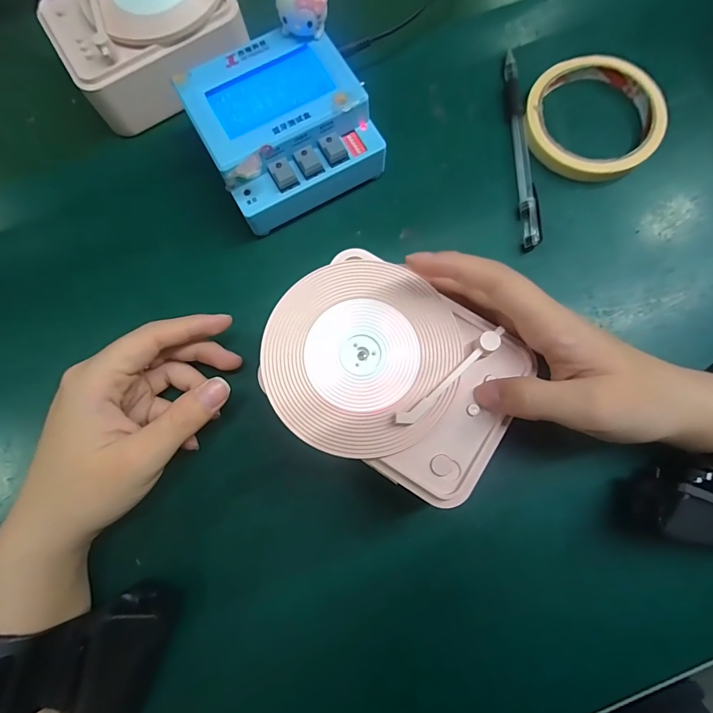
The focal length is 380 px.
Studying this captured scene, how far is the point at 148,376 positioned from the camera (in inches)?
8.82

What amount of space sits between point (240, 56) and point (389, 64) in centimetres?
12.0

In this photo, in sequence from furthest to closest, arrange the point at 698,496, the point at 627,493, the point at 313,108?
the point at 313,108 → the point at 627,493 → the point at 698,496

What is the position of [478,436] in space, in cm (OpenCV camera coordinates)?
(6.2, 4.1, 19.2)

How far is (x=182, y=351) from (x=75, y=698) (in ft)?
0.561

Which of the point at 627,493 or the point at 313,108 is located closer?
the point at 627,493

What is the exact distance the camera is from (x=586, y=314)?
0.245m

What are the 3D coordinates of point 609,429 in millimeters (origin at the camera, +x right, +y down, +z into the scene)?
(107, 31, 161)

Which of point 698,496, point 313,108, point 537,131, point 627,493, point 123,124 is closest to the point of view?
point 698,496

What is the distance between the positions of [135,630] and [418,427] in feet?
0.546

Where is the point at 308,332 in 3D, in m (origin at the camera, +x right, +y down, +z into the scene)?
(-0.025, -0.012, 0.198)

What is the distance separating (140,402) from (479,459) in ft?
0.627

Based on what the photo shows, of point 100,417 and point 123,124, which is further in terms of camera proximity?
point 123,124

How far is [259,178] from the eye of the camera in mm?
238

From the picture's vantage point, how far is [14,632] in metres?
0.168

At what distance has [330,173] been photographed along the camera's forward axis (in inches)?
9.53

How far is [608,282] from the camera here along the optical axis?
0.817ft

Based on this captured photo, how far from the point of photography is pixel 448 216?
0.855 feet

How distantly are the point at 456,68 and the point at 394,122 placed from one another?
0.068m

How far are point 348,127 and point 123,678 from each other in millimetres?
325

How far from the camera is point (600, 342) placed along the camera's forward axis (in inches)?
6.70

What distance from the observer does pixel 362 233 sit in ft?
0.860
